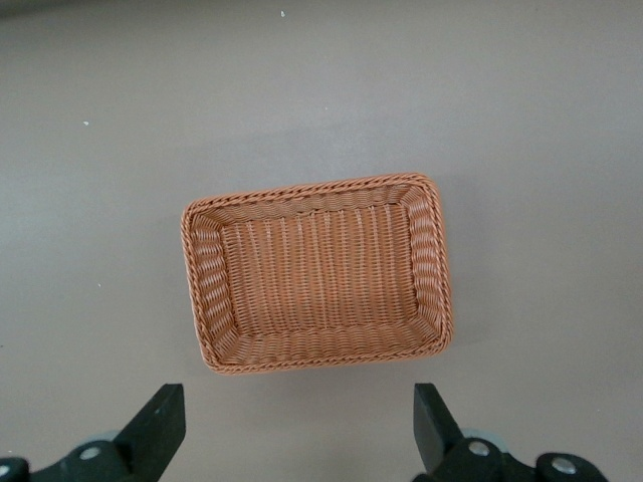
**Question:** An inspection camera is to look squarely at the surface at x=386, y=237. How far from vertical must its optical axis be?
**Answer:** About 2°.

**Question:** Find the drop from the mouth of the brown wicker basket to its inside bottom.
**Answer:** About 0.061 metres.

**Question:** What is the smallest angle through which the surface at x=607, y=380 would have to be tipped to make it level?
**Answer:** About 0°.

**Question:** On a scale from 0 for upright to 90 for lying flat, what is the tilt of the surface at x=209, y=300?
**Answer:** About 21°.

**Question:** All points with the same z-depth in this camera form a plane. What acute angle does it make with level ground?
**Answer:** About 5°.

